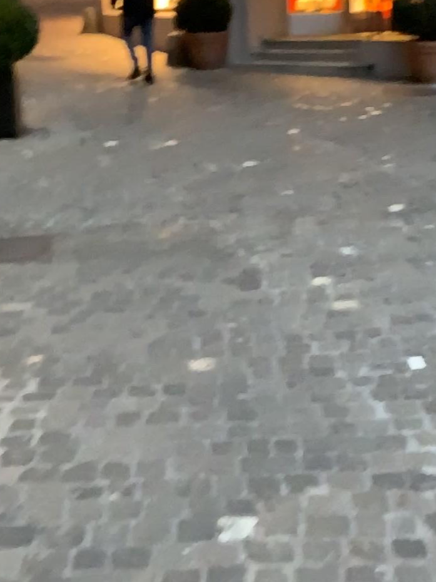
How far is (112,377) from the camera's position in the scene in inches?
130

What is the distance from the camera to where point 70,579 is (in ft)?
7.39

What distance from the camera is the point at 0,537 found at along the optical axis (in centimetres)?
242

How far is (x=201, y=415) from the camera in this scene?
302 cm

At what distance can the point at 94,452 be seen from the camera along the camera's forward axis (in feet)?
9.23

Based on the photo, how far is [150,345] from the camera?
3569mm

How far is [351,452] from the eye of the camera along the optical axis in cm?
278

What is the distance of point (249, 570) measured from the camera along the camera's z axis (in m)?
2.27

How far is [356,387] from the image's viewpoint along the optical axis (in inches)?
126
